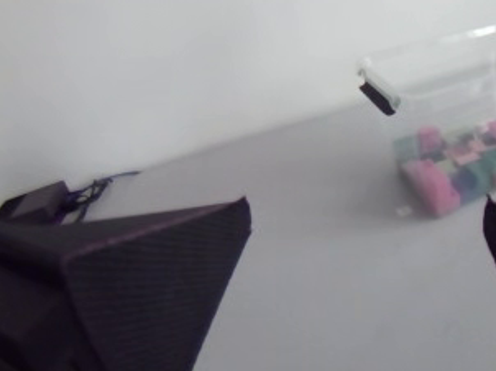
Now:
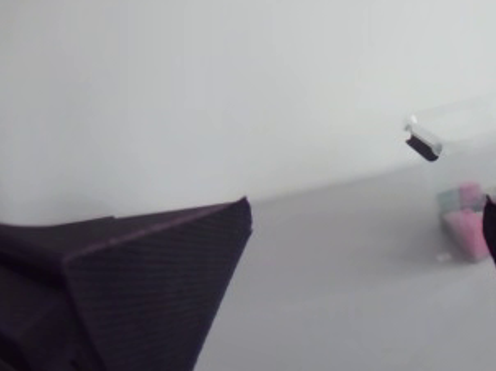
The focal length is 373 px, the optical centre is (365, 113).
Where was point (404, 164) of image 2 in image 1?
[353, 102]
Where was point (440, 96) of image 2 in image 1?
[395, 29]
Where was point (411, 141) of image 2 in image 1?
[365, 89]
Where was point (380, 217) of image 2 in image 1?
[334, 163]
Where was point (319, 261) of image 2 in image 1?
[273, 217]
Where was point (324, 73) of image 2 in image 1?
[269, 8]
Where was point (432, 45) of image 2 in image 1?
out of view
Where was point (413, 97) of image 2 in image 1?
[365, 31]
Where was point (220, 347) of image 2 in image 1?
hidden
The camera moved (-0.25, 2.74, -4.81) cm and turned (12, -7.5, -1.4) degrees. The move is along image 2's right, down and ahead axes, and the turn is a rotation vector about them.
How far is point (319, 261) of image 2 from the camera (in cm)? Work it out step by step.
Same point in image 1: (273, 217)
Lens distortion: too large to triangulate
Depth ~ 52.9 cm
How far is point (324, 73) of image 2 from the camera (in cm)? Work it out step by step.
Same point in image 1: (269, 8)
Lens distortion: too large to triangulate
Depth ~ 79.7 cm
